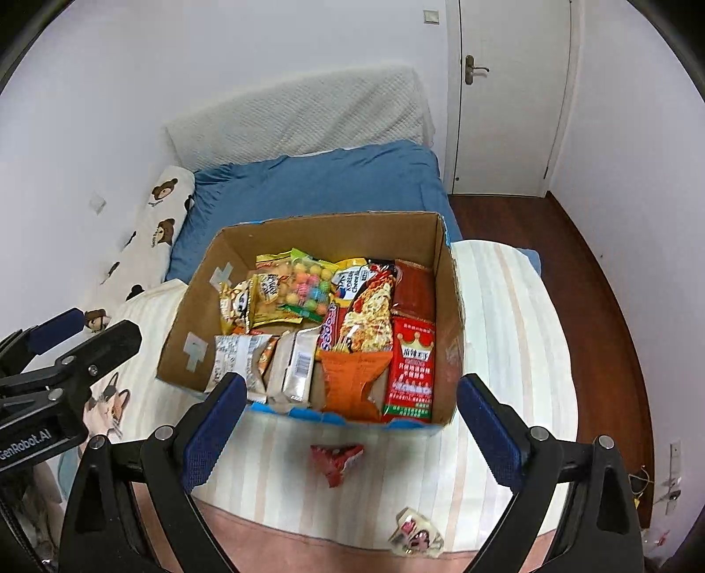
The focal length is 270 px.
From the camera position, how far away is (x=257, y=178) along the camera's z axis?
58.23 inches

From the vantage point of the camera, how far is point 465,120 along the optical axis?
137.4 cm

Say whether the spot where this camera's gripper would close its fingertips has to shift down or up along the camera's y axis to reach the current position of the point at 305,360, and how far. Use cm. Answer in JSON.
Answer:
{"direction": "down", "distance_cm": 4.5}

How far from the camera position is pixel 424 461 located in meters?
0.283

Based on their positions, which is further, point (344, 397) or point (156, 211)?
point (156, 211)

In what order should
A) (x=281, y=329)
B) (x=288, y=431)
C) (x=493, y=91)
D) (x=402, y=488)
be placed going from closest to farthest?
(x=402, y=488) → (x=288, y=431) → (x=281, y=329) → (x=493, y=91)

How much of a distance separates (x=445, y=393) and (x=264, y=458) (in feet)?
0.850

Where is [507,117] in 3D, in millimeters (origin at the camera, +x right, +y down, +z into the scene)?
(1019, -1190, 1276)

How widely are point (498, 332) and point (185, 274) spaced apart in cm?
124.9

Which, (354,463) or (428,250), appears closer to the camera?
(354,463)

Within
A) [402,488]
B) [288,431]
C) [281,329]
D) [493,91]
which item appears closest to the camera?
[402,488]

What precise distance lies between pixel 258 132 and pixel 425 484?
1960 mm

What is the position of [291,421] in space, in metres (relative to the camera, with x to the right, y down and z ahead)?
(-0.084, 0.170, 0.342)

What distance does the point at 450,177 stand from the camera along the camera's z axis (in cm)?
175.6

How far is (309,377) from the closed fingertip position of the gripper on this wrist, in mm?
225

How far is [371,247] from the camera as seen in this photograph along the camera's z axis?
1.370 ft

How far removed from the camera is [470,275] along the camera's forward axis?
1.355 ft

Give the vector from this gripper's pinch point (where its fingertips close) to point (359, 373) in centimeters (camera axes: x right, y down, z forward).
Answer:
(0.7, 5.3, 19.0)

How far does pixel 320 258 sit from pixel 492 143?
5.744 feet

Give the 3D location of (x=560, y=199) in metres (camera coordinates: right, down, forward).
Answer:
(1.605, -0.763, 1.548)

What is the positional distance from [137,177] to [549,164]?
2.860m

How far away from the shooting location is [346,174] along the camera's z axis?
139.1 centimetres

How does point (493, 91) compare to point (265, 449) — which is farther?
point (493, 91)

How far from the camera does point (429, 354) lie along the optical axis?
0.346 meters

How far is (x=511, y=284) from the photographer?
393mm

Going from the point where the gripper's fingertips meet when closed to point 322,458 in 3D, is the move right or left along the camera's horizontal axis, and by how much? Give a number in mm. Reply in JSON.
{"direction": "left", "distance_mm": 37}

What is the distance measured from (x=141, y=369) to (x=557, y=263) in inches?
79.53
